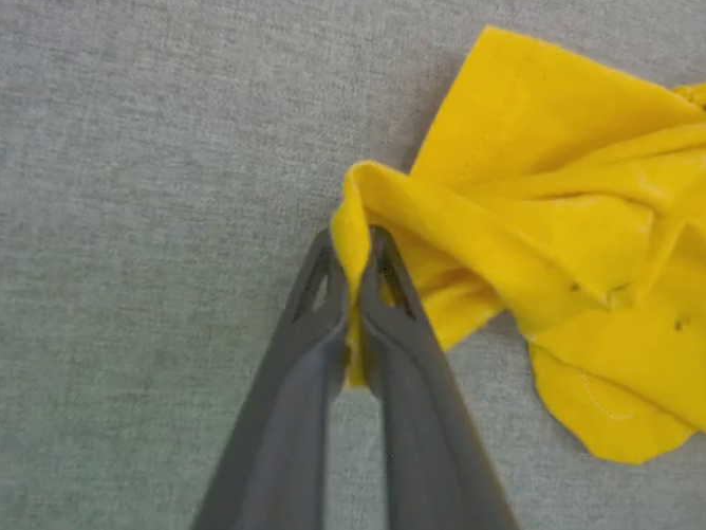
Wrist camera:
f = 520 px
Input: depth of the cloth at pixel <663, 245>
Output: 12.5 cm
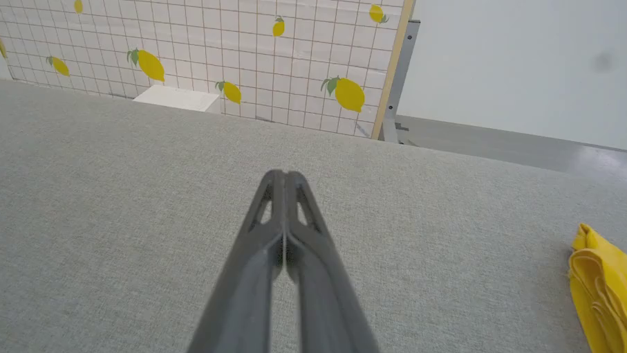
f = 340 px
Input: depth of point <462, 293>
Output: 26.8 cm
